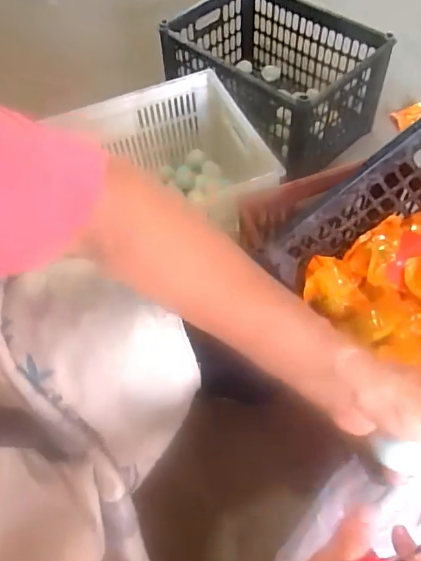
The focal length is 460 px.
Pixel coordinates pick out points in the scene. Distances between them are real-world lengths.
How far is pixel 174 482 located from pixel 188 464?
35 millimetres

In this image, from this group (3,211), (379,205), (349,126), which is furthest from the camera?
(349,126)

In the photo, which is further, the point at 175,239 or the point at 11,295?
the point at 11,295

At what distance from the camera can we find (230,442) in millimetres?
800

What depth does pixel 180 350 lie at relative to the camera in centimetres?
39.0

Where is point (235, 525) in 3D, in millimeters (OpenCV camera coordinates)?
(38, 374, 734)

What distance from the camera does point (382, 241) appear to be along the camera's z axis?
617 millimetres

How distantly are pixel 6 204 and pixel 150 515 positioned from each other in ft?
2.156

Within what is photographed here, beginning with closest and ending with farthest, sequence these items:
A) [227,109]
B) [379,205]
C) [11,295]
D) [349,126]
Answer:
1. [11,295]
2. [379,205]
3. [227,109]
4. [349,126]

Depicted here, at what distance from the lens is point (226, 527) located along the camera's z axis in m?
0.735

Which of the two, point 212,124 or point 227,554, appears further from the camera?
point 212,124

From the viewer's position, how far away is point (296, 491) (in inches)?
28.91

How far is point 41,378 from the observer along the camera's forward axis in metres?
0.411

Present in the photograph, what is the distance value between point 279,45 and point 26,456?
1160 mm

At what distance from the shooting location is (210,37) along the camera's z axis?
3.945 feet

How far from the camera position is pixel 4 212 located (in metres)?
0.266

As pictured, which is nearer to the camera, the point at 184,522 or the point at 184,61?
the point at 184,522

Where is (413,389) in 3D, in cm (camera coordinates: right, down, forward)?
(13.0, 6.9, 30.1)

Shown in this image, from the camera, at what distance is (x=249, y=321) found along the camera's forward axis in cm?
31.2

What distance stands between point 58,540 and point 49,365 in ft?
0.471

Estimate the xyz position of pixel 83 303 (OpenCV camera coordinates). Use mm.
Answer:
(-110, 19, 402)

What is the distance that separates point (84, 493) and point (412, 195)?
536mm

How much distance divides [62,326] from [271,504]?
50.1 cm
